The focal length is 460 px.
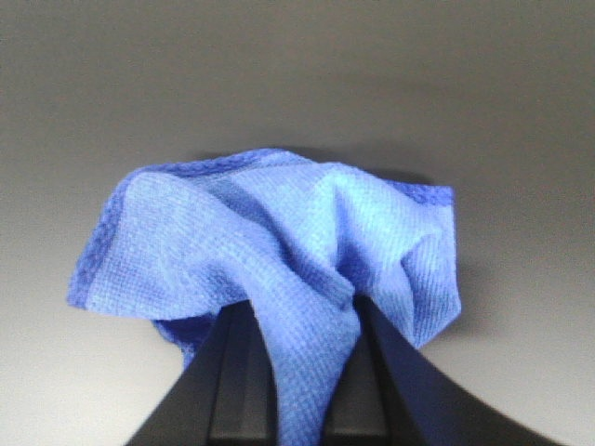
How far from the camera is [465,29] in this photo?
0.161 m

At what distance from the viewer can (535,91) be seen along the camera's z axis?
15.7cm

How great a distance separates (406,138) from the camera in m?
0.157

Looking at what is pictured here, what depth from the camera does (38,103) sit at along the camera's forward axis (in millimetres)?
164

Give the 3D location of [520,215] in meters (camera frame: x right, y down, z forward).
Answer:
(0.073, 0.002, 0.152)

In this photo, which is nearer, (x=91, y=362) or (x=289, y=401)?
(x=289, y=401)

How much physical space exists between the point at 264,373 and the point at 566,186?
0.402ft

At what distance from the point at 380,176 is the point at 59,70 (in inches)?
4.71

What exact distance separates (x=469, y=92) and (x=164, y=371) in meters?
0.138

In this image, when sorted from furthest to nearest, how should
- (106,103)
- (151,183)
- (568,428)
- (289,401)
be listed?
(106,103) > (568,428) > (151,183) > (289,401)

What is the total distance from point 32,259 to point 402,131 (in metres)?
0.133

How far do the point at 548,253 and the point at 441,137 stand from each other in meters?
0.051

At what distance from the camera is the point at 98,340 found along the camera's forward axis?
15.3cm

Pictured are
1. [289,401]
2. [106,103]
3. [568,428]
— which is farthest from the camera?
[106,103]

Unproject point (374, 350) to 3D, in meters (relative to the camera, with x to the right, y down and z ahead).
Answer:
(0.015, 0.028, 0.089)

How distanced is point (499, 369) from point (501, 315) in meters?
0.017

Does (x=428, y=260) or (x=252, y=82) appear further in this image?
(x=252, y=82)

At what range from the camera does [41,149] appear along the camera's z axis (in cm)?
16.2

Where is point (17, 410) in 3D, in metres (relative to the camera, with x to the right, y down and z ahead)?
(-0.092, 0.066, 0.151)

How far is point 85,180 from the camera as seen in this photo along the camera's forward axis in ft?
0.525

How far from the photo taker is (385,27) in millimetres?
162

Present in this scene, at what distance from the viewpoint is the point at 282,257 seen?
4.26 inches
